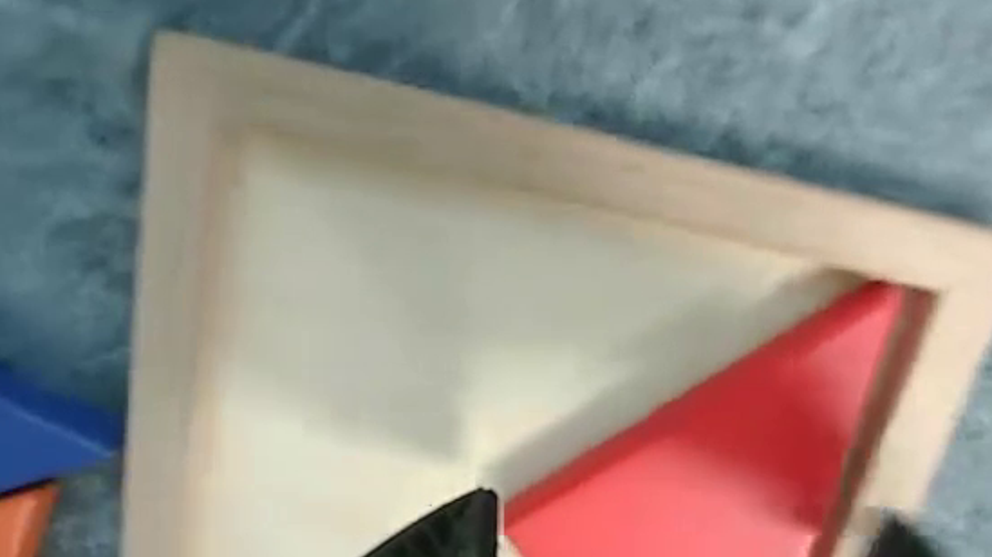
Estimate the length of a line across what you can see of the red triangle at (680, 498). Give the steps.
Actual size ≈ 3.9 cm
Opposite edges: (576, 463), (815, 545)
Size in pixels = √((815 − 576)² + (545 − 463)²) = 253 px
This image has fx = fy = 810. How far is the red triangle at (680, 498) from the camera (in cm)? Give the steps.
Distance from the camera = focal length × actual size / size in pixels = 810 × 3.9 / 253 = 12.5 cm
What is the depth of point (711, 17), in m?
0.112
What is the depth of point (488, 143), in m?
0.110
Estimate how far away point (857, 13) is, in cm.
11.1
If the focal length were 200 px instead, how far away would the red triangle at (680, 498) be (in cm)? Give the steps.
Distance from the camera = focal length × actual size / size in pixels = 200 × 3.9 / 253 = 3.1 cm
